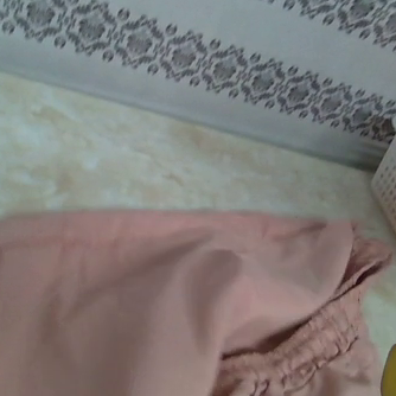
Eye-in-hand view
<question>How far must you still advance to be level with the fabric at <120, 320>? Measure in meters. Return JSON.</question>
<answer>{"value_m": 0.195}</answer>
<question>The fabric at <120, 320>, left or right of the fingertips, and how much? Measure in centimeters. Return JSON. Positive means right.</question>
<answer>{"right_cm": -2.2}</answer>
